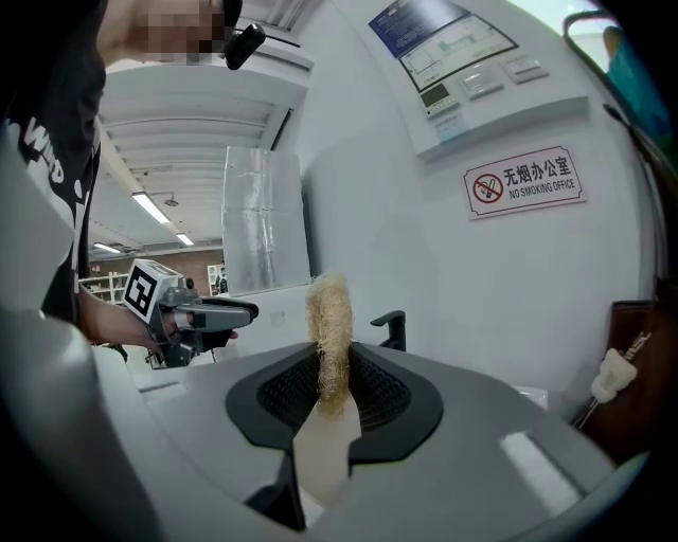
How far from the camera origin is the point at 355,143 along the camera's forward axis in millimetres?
531

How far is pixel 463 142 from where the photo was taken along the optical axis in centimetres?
25.0

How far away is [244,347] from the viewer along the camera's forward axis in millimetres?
485

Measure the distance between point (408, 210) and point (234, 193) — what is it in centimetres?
67.3

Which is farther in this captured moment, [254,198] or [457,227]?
[254,198]

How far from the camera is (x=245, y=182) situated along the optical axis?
0.595 meters

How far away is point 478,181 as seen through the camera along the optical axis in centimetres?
26.1

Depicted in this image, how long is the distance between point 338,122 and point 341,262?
0.650 metres

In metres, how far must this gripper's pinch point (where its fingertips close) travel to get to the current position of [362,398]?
0.042

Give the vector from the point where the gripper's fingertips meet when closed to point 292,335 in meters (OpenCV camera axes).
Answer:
(-0.184, 0.218, 0.486)

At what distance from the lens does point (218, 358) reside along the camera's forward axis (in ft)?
1.402

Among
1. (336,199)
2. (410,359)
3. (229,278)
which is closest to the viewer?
(410,359)

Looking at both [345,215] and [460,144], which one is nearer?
[460,144]

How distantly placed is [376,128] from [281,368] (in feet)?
2.177

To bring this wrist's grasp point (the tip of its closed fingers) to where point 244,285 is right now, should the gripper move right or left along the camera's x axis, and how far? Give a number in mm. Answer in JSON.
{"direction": "left", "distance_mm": 375}

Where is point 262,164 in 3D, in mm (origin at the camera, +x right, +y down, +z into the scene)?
(-375, -486, 641)

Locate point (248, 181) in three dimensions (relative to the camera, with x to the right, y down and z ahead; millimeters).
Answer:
(-411, -379, 604)

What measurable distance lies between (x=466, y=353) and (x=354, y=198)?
596 millimetres

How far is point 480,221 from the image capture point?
27.4 centimetres

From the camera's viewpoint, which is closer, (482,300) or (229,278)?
(482,300)

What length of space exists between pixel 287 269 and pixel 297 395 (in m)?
0.655

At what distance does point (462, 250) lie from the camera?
31.3cm

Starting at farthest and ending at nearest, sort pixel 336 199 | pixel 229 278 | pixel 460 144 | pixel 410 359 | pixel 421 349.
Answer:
pixel 336 199 → pixel 229 278 → pixel 421 349 → pixel 460 144 → pixel 410 359

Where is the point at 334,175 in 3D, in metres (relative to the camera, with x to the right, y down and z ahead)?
(-0.030, -0.405, 0.651)

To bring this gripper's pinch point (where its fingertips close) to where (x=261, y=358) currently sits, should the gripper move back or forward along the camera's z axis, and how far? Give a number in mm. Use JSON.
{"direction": "back", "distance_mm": 33}

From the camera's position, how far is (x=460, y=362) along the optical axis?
1.031 ft

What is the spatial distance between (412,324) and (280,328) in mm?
469
